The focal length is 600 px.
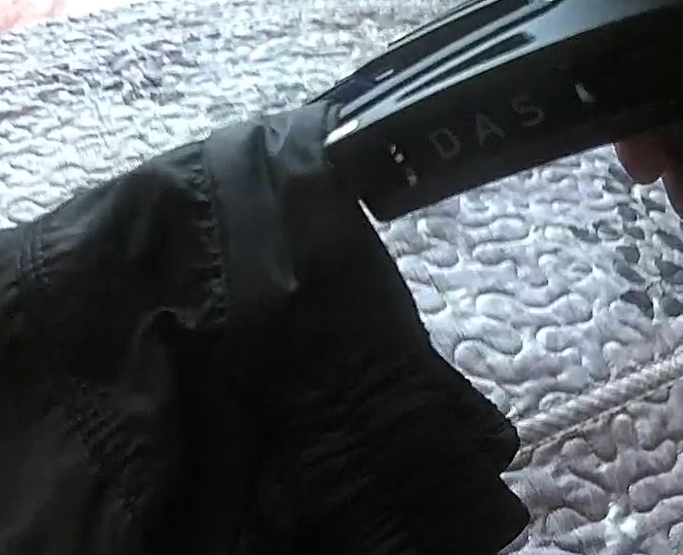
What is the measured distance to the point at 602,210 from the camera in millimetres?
388

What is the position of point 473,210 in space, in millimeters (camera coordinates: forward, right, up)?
(366, 81, 44)

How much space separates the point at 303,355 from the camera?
0.386 feet

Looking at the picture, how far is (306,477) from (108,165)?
0.326 m

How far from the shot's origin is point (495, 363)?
285mm

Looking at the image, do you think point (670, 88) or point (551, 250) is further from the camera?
point (551, 250)

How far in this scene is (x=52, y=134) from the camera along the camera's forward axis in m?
0.406

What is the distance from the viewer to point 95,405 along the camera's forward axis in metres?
0.128

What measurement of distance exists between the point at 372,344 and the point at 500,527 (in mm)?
45

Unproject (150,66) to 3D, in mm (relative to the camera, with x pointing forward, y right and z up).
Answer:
(487, -166, 194)

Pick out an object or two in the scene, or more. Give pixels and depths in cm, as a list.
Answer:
- grey quilted bedspread (621, 353): 29.9 cm

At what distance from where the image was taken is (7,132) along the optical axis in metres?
0.412

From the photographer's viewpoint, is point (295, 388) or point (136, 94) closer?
point (295, 388)

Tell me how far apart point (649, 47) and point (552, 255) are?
0.277 m

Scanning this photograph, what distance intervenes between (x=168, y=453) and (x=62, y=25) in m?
0.631

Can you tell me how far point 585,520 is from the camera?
0.788ft

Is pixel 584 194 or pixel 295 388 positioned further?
pixel 584 194

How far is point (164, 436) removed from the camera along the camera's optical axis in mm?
123
